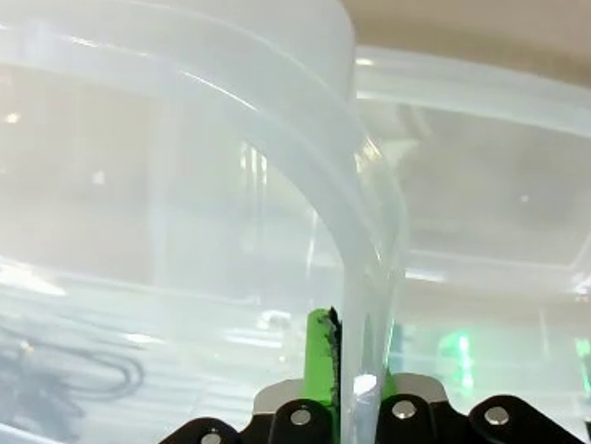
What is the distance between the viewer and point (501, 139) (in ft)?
1.135

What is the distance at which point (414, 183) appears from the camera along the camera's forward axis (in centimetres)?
37.0

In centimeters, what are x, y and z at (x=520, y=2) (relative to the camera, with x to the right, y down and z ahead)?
(12.3, -12.2, 29.2)

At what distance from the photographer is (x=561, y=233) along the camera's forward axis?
15.18 inches

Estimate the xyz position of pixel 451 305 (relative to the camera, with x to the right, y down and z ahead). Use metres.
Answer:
(0.119, 0.065, 0.435)

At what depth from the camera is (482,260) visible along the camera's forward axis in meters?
0.406

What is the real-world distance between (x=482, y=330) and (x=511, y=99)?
261 millimetres

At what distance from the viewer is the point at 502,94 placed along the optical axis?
23.0 centimetres

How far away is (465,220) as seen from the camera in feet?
1.264

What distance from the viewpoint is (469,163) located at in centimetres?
35.9

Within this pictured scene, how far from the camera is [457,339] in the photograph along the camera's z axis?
1.437ft

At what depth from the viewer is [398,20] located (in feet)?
1.009

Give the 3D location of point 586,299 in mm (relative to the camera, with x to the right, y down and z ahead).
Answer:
(229, 62, 421)
